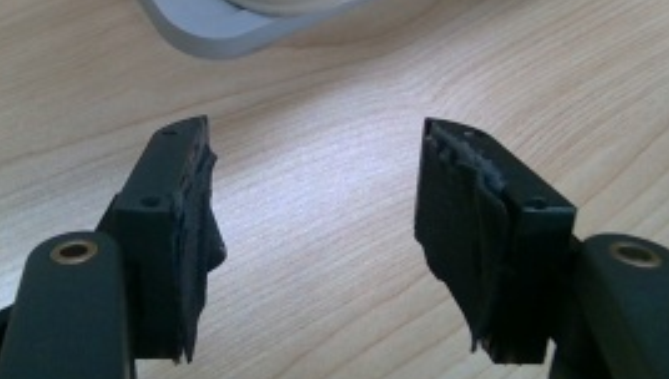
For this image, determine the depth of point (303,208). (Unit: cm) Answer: approximately 17.7 centimeters
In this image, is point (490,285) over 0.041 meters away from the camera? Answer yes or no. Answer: yes
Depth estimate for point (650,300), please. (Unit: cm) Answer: approximately 6.7 centimeters
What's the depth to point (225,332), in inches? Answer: approximately 6.2 inches
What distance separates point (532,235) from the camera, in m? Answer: approximately 0.079 meters
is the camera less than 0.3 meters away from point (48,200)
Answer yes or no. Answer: yes
